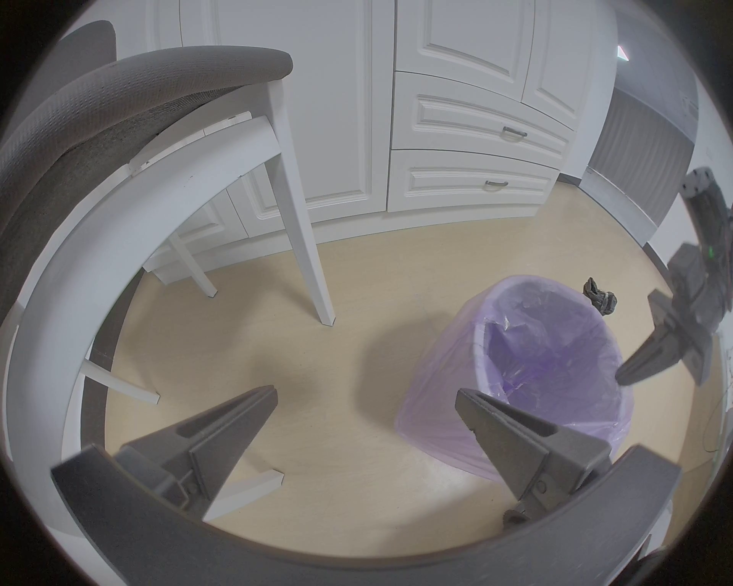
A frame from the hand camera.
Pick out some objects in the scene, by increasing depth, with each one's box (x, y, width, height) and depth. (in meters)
- white cabinet: [144, 190, 104, 81]; 0.428 m
- white cabinet: [389, 150, 170, 61]; 0.492 m

